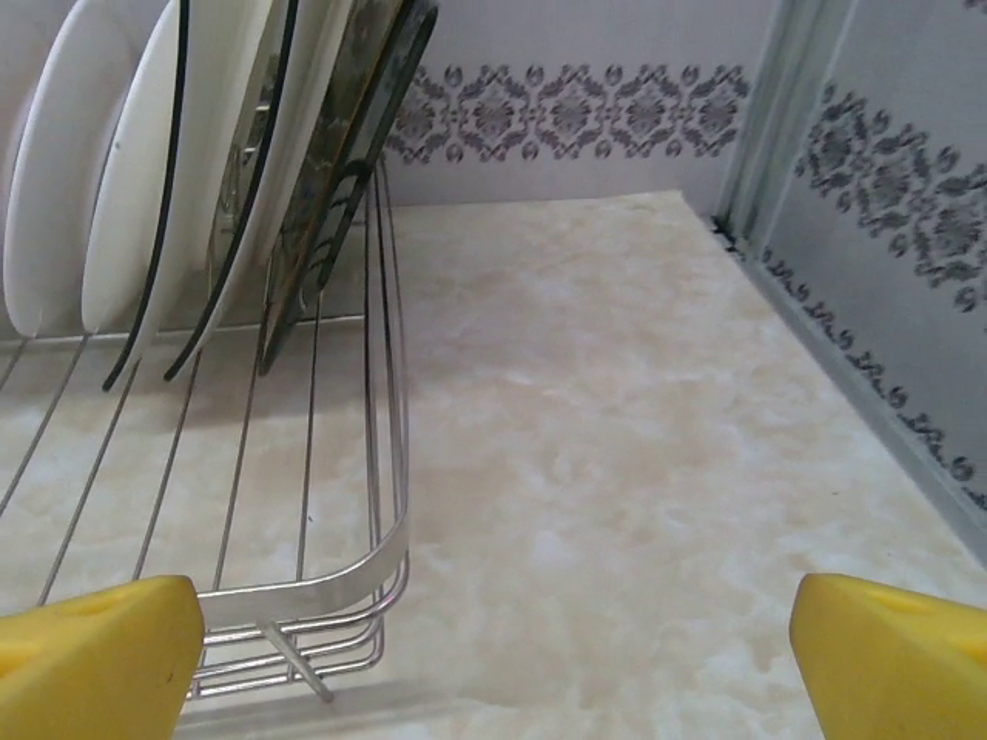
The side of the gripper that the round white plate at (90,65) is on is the left.
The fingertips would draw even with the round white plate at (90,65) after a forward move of 8.4 inches.
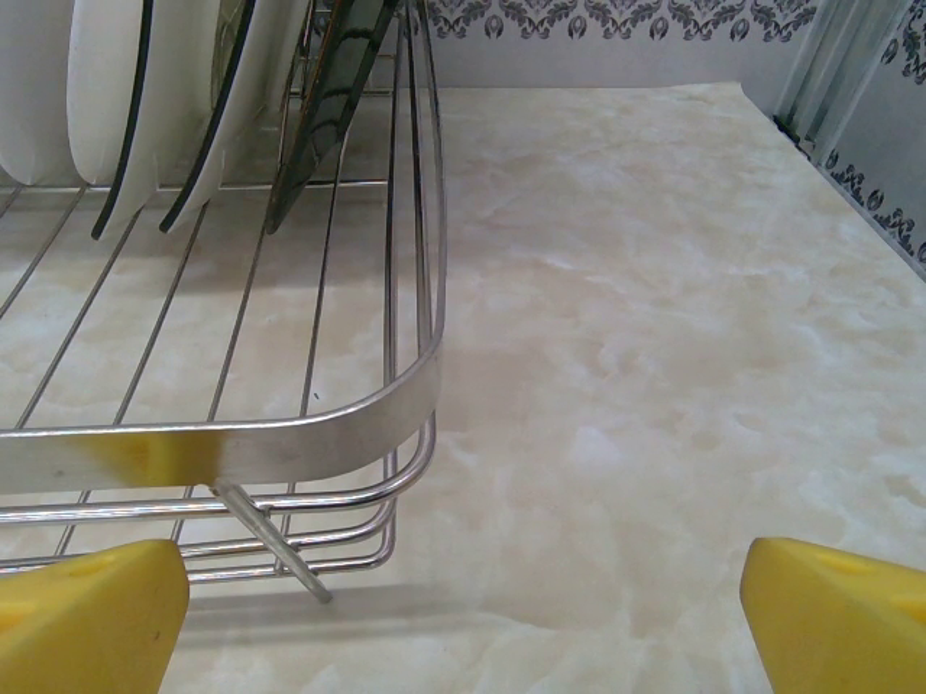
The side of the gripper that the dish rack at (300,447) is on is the left.
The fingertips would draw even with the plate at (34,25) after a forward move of 6.7 inches.
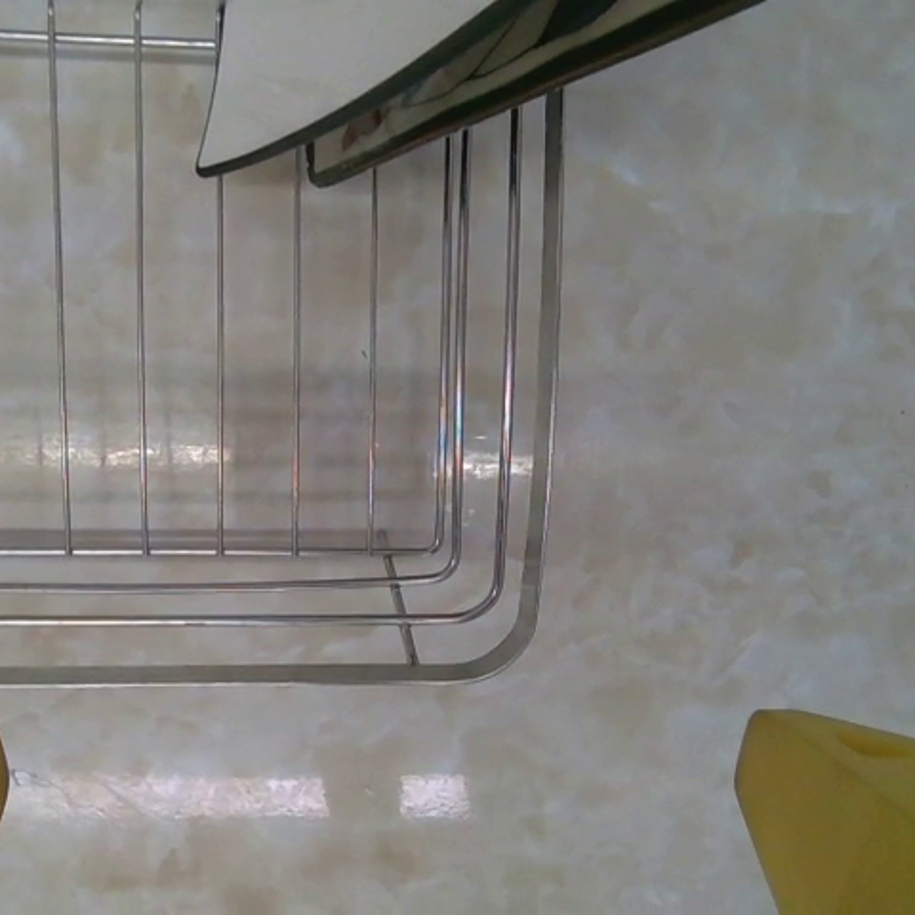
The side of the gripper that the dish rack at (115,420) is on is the left.
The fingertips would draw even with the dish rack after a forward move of 8.8 inches.
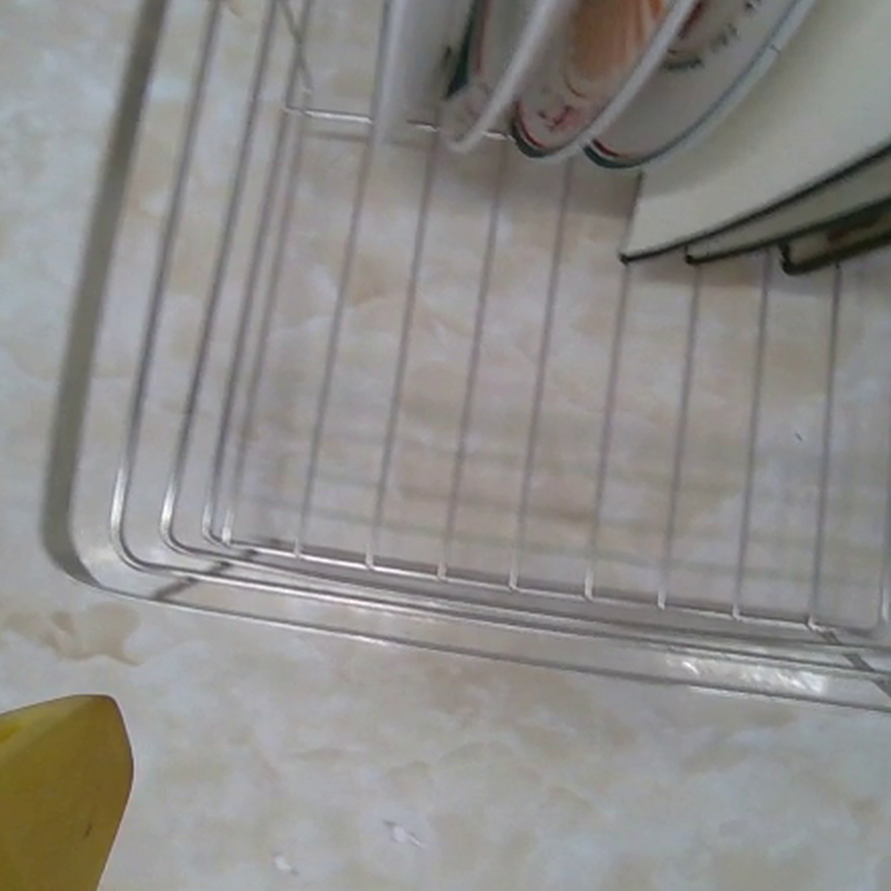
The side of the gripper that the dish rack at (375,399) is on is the left.
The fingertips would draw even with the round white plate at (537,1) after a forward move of 7.9 inches.
